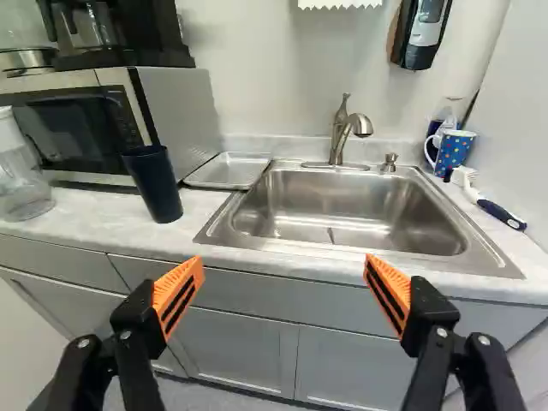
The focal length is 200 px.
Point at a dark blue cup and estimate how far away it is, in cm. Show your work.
Position in the image: (153, 184)
Edge pixels: (142, 146), (165, 223)
Apparent size = √((165 - 142)² + (223 - 146)²) = 80 px
Actual size ≈ 18.1 cm
Distance = focal length × actual size / apparent size = 200 × 18.1 / 80 = 45.3 cm
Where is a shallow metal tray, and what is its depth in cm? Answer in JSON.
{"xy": [229, 169], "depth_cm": 77.3}
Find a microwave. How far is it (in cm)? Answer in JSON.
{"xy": [121, 115], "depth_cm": 47.7}
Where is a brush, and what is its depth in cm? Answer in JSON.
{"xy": [497, 210], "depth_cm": 48.0}
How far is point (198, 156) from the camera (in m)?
0.711
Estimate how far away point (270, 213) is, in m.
0.823
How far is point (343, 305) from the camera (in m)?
0.417
